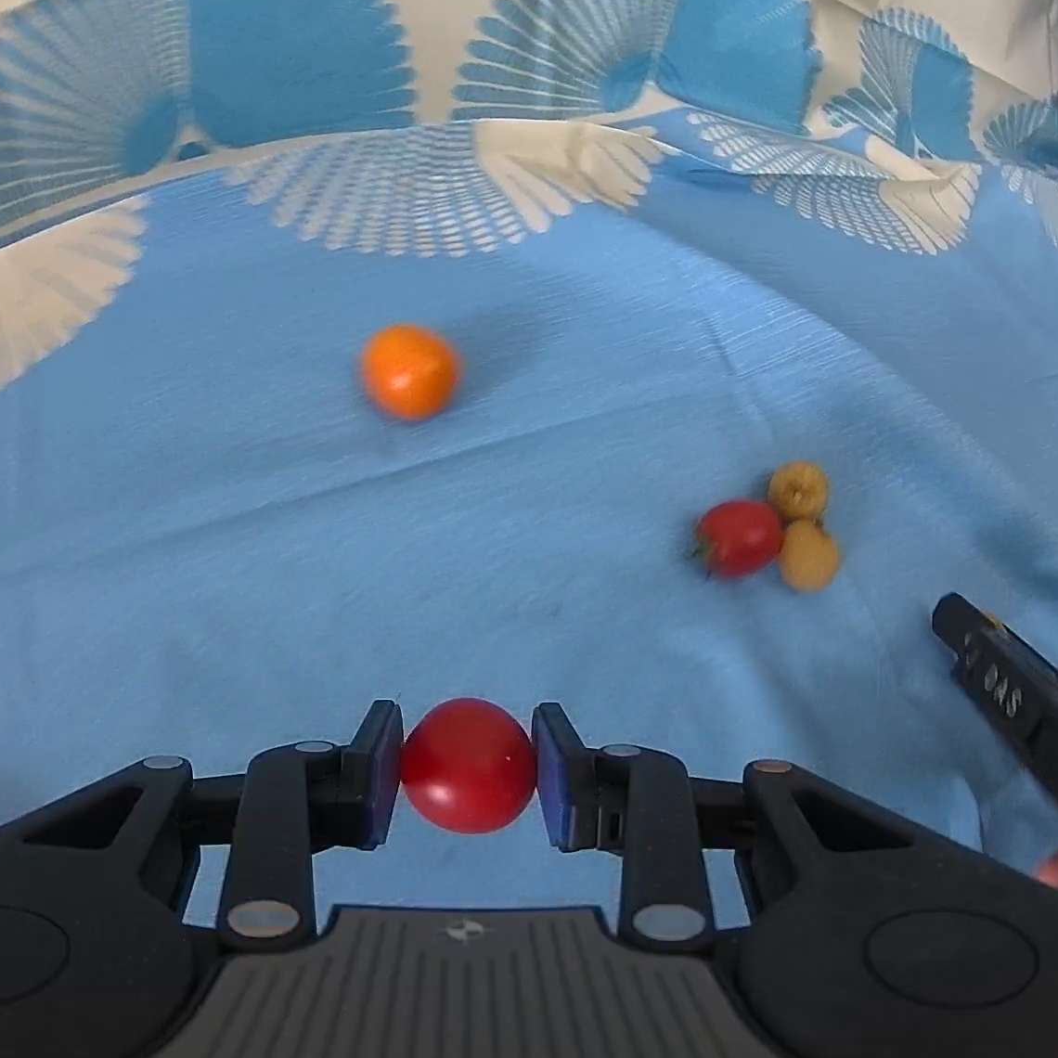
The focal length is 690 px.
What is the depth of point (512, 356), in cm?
28.7
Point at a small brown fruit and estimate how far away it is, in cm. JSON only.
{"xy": [812, 557], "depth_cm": 23.7}
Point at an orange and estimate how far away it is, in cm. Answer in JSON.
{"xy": [409, 368], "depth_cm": 25.2}
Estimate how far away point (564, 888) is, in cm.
19.7
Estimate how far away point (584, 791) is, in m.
0.104
